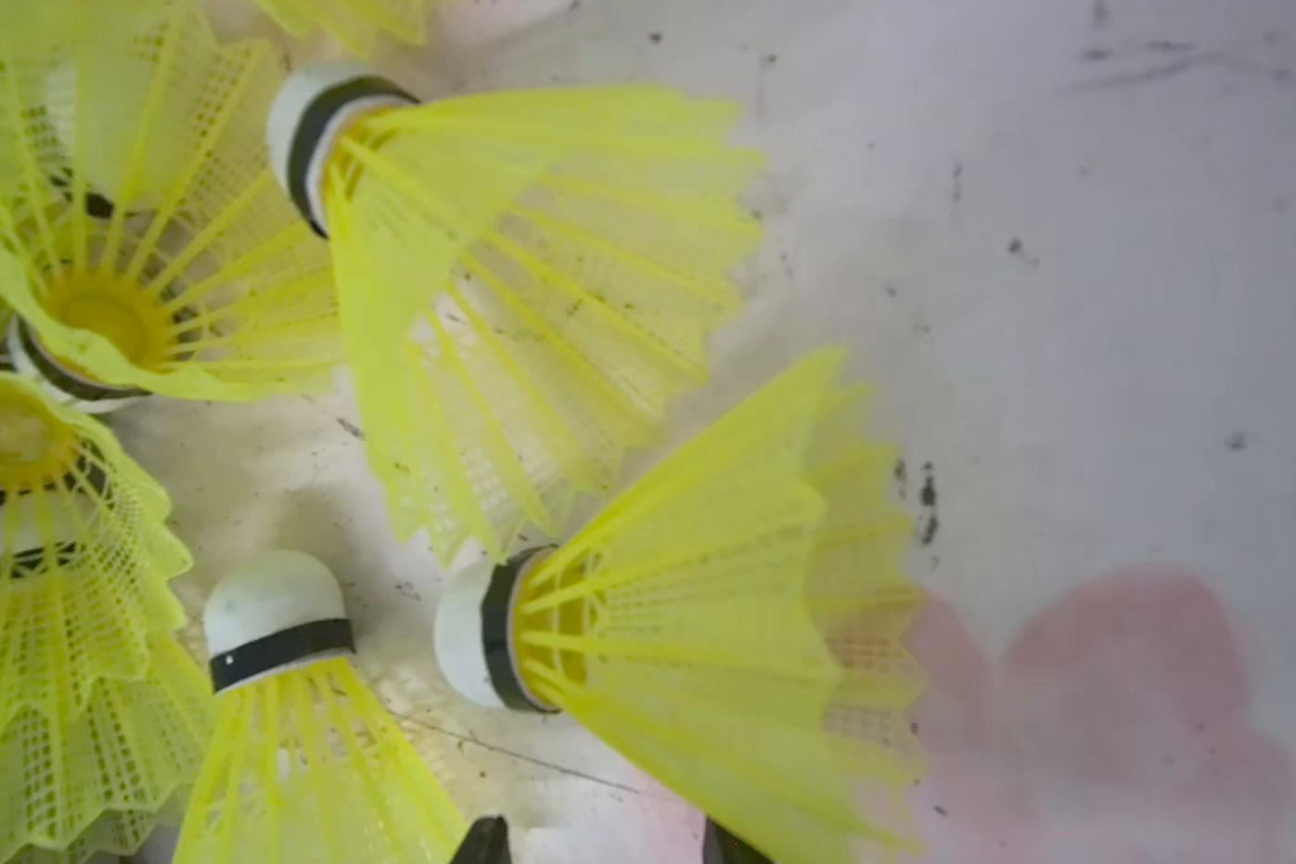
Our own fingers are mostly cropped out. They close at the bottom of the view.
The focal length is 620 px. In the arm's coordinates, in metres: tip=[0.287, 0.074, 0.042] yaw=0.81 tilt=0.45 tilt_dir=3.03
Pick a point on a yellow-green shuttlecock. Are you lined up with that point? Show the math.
Yellow-green shuttlecock: at (549, 358)
Where the gripper would land: (646, 752)
Gap right in the picture ≈ -0.019 m
Gap up in the picture ≈ 0.072 m
Picture right, in the arm's axes = (cos(yaw), sin(yaw)) = (cos(0.81), sin(0.81)) = (0.689, 0.724)
Picture up, in the arm's axes = (-sin(yaw), cos(yaw)) = (-0.724, 0.689)
Move = gap right × picture right + gap up × picture up = -0.019 × (0.689, 0.724) + 0.072 × (-0.724, 0.689) = (-0.065, 0.036) m
Goal = tip + move = (0.287, 0.074) + (-0.065, 0.036) = (0.222, 0.110) m
Length of the move = √((-0.065)² + 0.036²) = 0.074 m
Lined up (within 0.02 m)? 0.074 ≥ 0.02, so no
